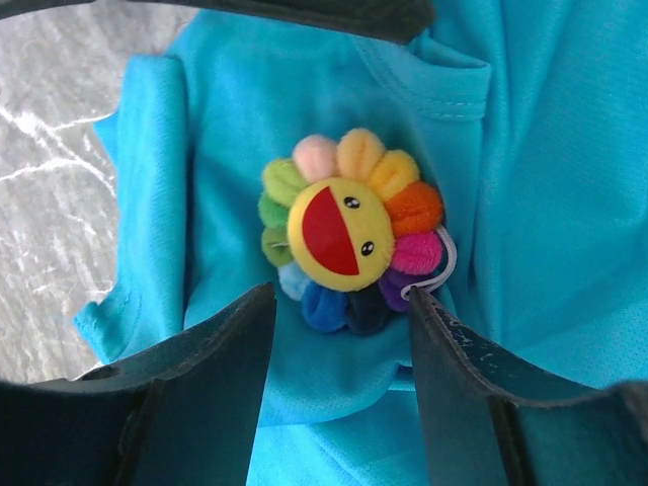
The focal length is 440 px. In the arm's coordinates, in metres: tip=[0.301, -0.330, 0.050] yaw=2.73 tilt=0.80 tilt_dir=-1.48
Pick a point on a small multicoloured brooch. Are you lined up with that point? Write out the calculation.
Small multicoloured brooch: at (355, 238)
Spot straight below the gripper: (343, 295)
Gap right in the image ≈ 0.007 m
Gap up in the image ≈ 0.022 m
Image right, in the arm's axes = (cos(yaw), sin(yaw)) = (cos(2.73), sin(2.73)) = (-0.916, 0.400)
Image up, in the arm's axes = (-sin(yaw), cos(yaw)) = (-0.400, -0.916)
Move = gap right × image right + gap up × image up = 0.007 × (-0.916, 0.400) + 0.022 × (-0.400, -0.916) = (-0.015, -0.017) m
Goal = tip + move = (0.301, -0.330) + (-0.015, -0.017) = (0.286, -0.347) m
Distance to move = √((-0.015)² + (-0.017)²) = 0.023 m
Lined up (within 0.02 m)? 0.023 ≥ 0.02, so no
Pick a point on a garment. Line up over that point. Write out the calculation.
Garment: at (588, 115)
Spot straight below the gripper: (343, 295)
Gap right in the image ≈ 0.069 m
Gap up in the image ≈ 0.060 m
Image right, in the arm's axes = (cos(yaw), sin(yaw)) = (cos(2.73), sin(2.73)) = (-0.916, 0.400)
Image up, in the arm's axes = (-sin(yaw), cos(yaw)) = (-0.400, -0.916)
Move = gap right × image right + gap up × image up = 0.069 × (-0.916, 0.400) + 0.060 × (-0.400, -0.916) = (-0.087, -0.027) m
Goal = tip + move = (0.301, -0.330) + (-0.087, -0.027) = (0.214, -0.357) m
Distance to move = √((-0.087)² + (-0.027)²) = 0.091 m
Lined up before the move (within 0.02 m)? 0.091 ≥ 0.02, so no
